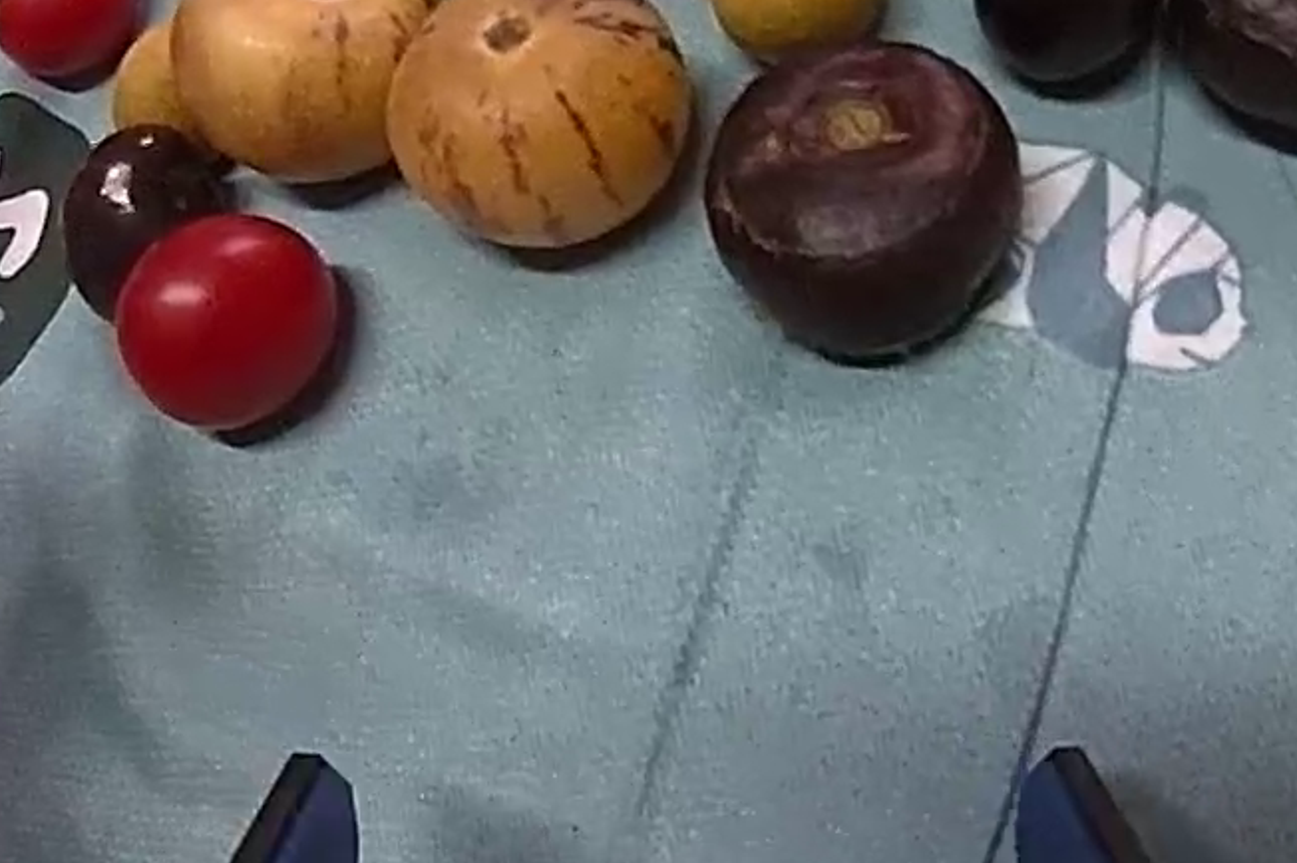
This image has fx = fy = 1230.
(1) To widen the gap between the dark purple fruit near 860,199 and the red tomato near 229,307 by nudging only the red tomato near 229,307, which side of the red tomato near 229,307 do you touch, right or left, in the camera's view?
Solution: right
(2) If a tape measure were stretched from the dark purple fruit near 860,199 to the red tomato near 229,307, which way would it unroll in the image, left or right?
Solution: left
